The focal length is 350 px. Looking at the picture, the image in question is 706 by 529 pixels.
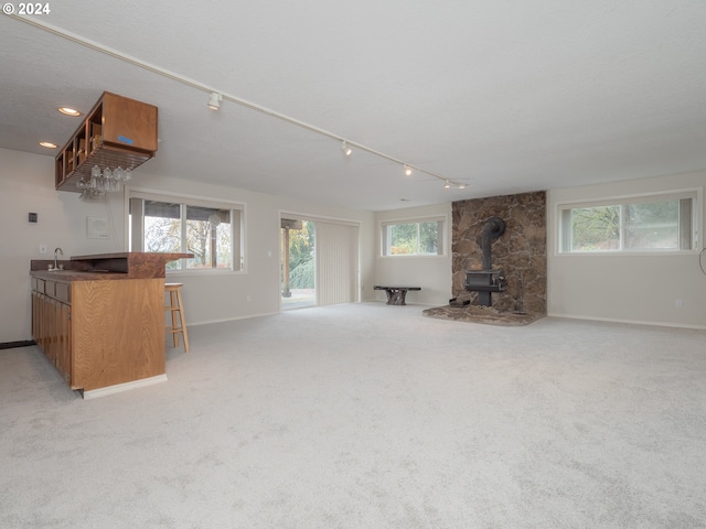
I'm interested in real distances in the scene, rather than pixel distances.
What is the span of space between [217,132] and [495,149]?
3093mm

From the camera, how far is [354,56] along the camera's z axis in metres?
2.23

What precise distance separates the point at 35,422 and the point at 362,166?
4055 millimetres

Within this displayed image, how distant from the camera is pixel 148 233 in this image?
5.20m

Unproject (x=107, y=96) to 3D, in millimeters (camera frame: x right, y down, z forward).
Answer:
(-1863, -1277, 2631)

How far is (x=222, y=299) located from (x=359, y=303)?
338 centimetres

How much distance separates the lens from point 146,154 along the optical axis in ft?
9.36

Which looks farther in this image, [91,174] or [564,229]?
[564,229]

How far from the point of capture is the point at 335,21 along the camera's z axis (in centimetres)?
191

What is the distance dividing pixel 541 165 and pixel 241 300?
17.0ft

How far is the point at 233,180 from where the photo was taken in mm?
5488

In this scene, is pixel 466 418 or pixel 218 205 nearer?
pixel 466 418

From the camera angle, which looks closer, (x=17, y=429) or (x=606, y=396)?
(x=17, y=429)

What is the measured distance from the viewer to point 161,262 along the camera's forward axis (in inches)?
114

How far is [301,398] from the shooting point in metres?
2.54

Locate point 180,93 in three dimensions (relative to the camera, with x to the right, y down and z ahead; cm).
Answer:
(-134, -133, 270)

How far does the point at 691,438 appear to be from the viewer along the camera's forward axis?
1966 mm

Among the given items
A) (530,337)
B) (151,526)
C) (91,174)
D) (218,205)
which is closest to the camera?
(151,526)

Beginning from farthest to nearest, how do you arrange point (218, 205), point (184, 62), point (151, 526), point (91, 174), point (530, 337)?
point (218, 205), point (530, 337), point (91, 174), point (184, 62), point (151, 526)

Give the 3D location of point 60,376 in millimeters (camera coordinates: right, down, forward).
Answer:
(-2576, 985, 3049)

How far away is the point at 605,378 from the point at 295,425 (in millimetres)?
2592

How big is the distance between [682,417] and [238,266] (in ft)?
19.2

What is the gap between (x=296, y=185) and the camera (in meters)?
5.85
